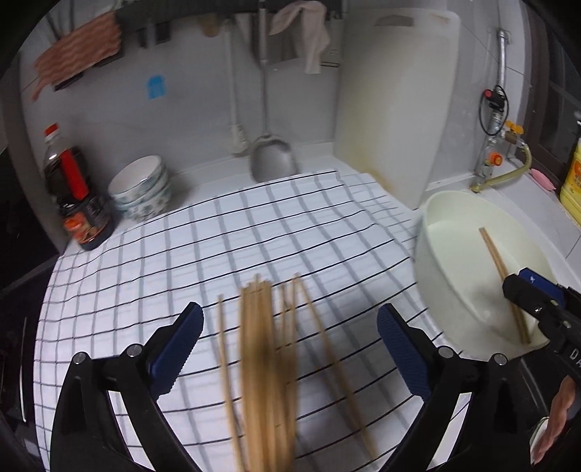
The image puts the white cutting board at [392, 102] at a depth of 0.33 m.
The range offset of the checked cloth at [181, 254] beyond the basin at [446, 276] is 0.13 m.
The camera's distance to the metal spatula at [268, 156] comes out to 0.40 m.
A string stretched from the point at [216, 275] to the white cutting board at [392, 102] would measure 0.43 m.
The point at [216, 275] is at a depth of 0.29 m.
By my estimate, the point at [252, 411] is 0.16 m from the camera.
